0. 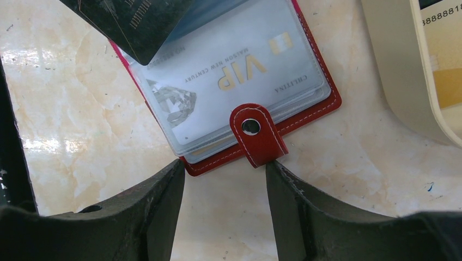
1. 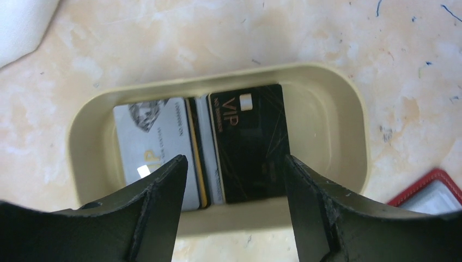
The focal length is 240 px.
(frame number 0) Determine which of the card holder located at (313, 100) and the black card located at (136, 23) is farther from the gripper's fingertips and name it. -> black card
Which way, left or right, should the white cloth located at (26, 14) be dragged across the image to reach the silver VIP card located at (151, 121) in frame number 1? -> right
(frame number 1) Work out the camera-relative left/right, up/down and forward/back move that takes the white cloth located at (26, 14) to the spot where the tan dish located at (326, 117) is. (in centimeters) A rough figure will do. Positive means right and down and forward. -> (+22, +7, +2)
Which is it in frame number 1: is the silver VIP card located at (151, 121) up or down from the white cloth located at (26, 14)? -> down
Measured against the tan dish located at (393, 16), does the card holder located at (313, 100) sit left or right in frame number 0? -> left
